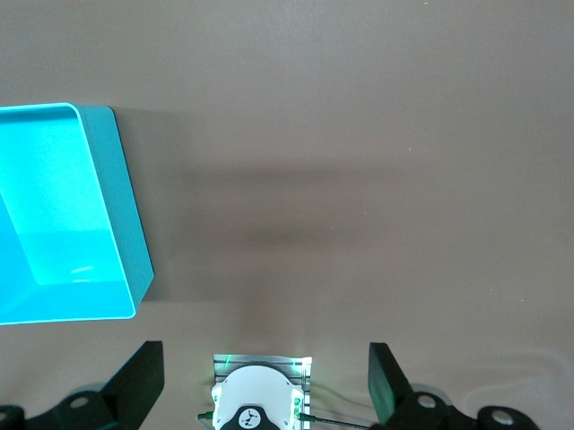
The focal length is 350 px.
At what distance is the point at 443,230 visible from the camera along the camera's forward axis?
0.582 meters

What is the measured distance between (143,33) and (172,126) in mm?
130

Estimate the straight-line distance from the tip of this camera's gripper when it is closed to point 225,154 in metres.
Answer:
0.420

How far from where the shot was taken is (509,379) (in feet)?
2.304

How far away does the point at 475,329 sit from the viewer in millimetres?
657

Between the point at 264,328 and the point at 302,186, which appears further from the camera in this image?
the point at 264,328

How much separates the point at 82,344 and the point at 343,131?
0.651 metres

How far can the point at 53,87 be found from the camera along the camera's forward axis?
1.670 ft

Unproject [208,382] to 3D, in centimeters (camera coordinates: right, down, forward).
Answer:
(-17.0, 34.2, 72.2)

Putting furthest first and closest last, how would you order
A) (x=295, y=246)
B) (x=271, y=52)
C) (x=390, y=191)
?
(x=295, y=246) > (x=390, y=191) > (x=271, y=52)

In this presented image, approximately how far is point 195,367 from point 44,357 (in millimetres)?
310

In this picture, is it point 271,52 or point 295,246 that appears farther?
point 295,246

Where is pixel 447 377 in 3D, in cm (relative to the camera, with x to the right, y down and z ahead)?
(32.1, 32.5, 70.4)

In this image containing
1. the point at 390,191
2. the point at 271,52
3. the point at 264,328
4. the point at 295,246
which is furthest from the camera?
the point at 264,328

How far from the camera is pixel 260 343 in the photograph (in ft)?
2.235

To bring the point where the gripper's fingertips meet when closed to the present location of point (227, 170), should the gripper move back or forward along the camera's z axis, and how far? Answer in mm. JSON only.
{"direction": "forward", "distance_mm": 386}

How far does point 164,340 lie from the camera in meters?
0.683

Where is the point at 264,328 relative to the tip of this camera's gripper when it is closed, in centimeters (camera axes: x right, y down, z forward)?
(-3.9, 14.8, 50.2)

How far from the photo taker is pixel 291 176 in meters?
0.552

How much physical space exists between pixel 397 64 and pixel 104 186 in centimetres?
43.9

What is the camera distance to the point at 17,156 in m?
0.546

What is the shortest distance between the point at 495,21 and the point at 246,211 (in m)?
0.447

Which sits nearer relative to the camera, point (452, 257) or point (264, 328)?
point (452, 257)

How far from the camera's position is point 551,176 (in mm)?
544

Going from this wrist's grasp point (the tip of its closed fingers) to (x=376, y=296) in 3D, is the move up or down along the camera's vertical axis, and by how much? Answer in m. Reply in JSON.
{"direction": "down", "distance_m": 0.079}

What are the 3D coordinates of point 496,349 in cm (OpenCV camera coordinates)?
(40.5, 25.7, 67.5)

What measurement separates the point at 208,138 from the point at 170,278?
0.267m
